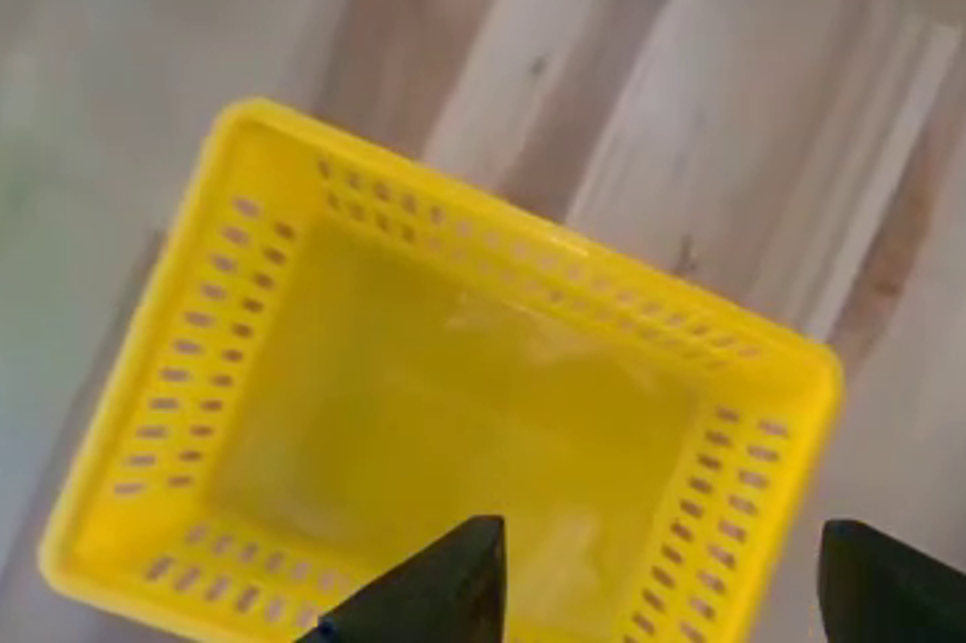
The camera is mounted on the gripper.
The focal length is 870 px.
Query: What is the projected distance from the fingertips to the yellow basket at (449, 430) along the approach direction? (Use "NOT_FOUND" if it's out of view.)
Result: Around 134 millimetres.
